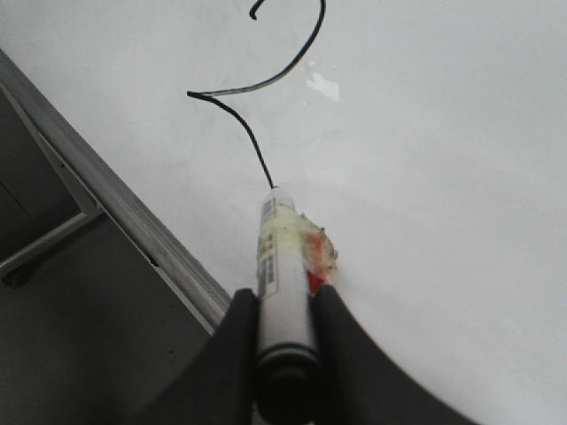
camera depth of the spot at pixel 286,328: 0.09 metres
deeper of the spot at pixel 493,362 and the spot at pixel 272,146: the spot at pixel 272,146
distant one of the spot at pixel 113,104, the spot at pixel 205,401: the spot at pixel 113,104
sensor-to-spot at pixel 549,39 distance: 0.16 metres
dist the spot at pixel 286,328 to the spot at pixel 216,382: 0.02 metres
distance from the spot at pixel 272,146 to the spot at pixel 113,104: 0.13 metres
